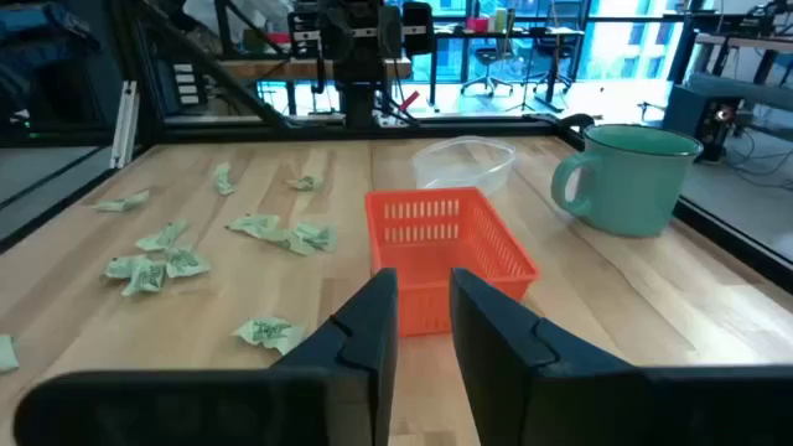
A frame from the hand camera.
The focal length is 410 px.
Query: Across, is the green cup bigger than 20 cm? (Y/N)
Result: N
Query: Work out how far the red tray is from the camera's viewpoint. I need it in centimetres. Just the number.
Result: 41.0
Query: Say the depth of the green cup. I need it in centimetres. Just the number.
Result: 39.6
